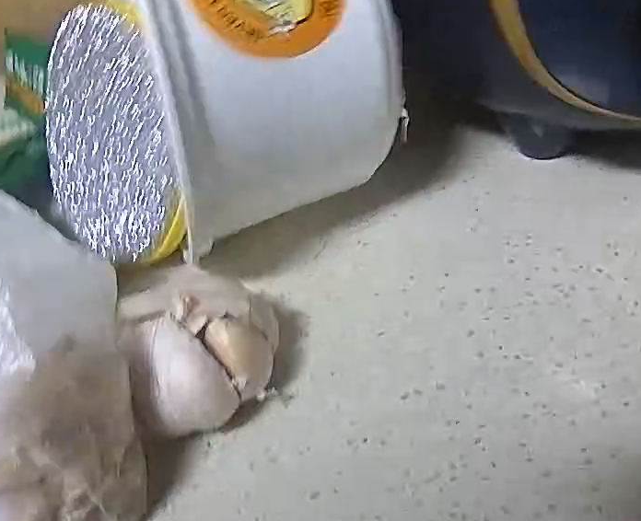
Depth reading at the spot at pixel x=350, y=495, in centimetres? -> Looks like 17.3 centimeters.
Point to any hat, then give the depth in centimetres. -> I'd need a view that shows the hat, and this one doesn't.
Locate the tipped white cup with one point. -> x=256, y=60
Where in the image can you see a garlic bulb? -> x=201, y=354
